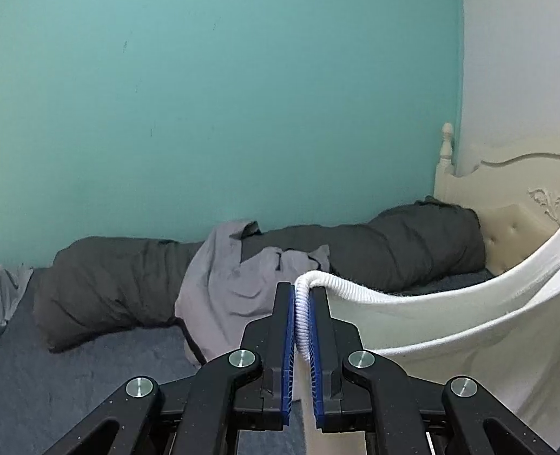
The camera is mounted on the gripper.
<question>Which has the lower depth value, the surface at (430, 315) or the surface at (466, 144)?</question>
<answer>the surface at (430, 315)</answer>
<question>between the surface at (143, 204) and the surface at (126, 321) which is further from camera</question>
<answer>the surface at (143, 204)</answer>
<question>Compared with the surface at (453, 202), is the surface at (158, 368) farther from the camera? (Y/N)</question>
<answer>N</answer>
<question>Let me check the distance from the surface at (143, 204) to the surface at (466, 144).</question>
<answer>~1217 mm</answer>
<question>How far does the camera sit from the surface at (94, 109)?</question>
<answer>~920 mm</answer>
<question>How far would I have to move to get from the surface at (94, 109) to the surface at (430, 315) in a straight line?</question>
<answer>~1115 mm</answer>
